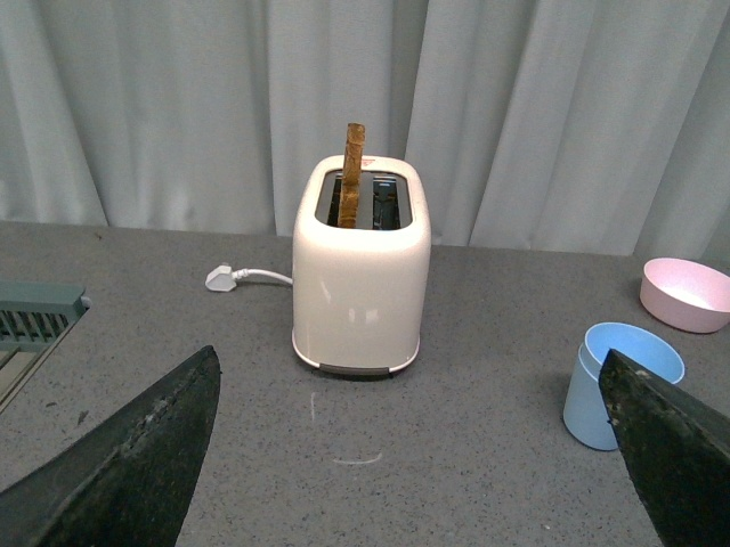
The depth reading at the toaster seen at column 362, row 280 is 40.0 centimetres.
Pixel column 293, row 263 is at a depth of 42.2 centimetres.
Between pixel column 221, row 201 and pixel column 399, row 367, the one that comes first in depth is pixel column 399, row 367.
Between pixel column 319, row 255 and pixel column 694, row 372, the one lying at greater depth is pixel column 694, row 372.
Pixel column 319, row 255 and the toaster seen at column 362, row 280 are 4.3 centimetres apart.
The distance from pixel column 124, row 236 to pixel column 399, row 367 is 49.7 centimetres.
